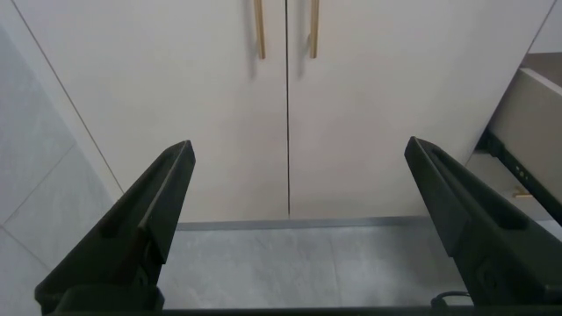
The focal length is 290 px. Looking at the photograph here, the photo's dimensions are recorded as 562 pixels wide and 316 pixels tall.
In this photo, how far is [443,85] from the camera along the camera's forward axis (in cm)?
49.4

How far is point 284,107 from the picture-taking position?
51.7 cm

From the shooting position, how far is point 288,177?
0.640 meters

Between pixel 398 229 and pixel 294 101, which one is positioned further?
pixel 398 229

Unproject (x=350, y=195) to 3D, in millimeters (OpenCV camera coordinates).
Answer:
(172, 82, 684)

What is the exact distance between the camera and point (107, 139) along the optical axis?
0.565 metres

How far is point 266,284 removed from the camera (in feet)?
2.409

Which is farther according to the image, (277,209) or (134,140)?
(277,209)

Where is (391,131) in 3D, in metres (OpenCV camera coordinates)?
(0.220, -0.059, 0.558)

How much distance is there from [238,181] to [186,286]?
32.7 cm

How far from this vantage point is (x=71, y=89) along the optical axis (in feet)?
1.620

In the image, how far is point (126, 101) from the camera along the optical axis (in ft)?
1.664

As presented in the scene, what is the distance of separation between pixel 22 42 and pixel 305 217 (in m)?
0.644

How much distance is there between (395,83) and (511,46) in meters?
0.183

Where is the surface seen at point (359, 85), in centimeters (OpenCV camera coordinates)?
(13.9, -13.0, 49.0)

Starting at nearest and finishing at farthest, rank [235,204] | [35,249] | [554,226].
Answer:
[35,249], [235,204], [554,226]

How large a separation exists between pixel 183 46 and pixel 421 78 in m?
0.395

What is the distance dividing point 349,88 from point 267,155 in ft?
0.692

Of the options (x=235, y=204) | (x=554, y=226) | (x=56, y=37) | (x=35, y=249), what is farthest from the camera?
(x=554, y=226)

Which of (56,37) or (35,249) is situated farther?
(35,249)

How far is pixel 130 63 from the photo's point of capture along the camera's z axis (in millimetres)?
461

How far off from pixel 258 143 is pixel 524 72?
0.488 metres

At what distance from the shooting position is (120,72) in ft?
1.546
